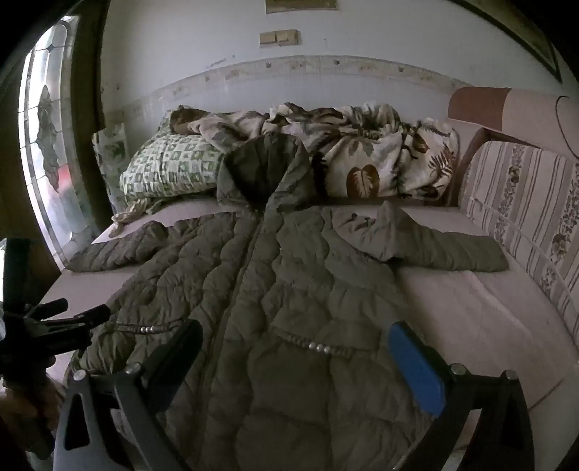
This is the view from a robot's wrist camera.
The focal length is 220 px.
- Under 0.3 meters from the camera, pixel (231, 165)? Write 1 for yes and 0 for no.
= 0
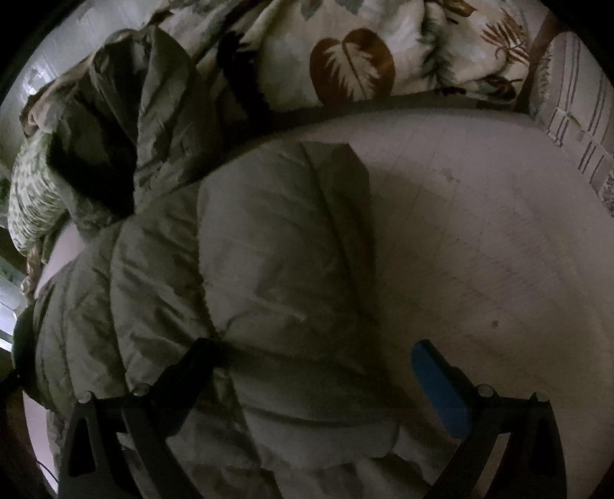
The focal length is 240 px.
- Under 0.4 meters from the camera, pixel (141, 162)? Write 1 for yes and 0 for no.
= 1
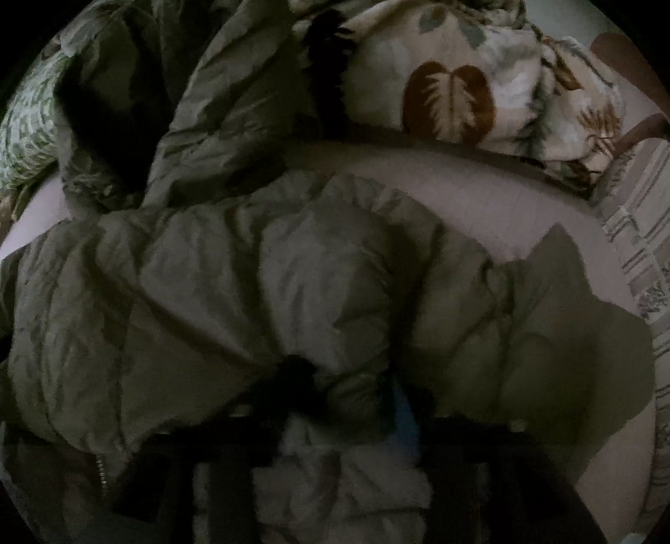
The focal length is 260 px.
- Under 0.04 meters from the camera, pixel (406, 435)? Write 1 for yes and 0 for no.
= 0
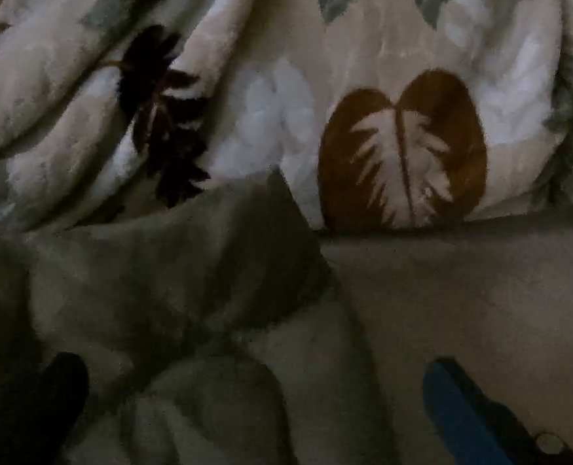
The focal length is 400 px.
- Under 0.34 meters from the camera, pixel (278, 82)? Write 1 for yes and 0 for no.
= 1
